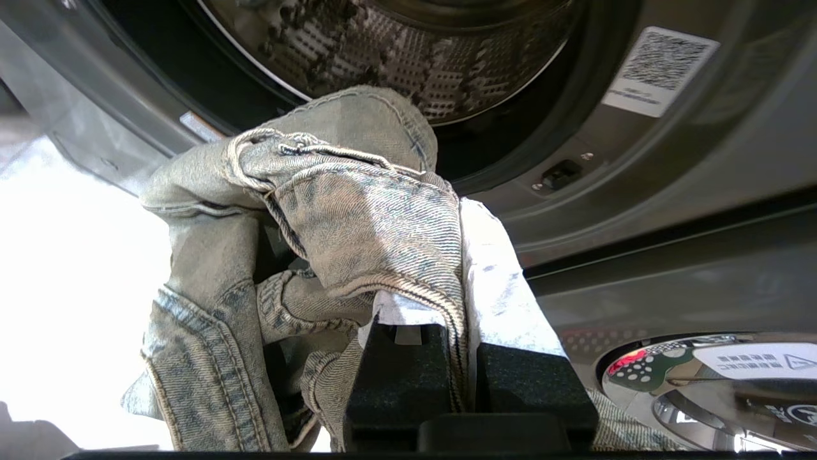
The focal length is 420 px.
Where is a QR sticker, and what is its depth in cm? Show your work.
Position in the image: (667, 56)
Opposite edges: (637, 113), (683, 33)
Apparent size = sqrt((683 - 637)**2 + (113 - 33)**2) = 92 px
True size ~ 5.9 cm
Depth = focal length * true size / apparent size = 420 * 5.9 / 92 = 26.9 cm
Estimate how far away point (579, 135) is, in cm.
34.5
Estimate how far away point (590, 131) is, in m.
0.338
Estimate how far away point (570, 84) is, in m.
0.318
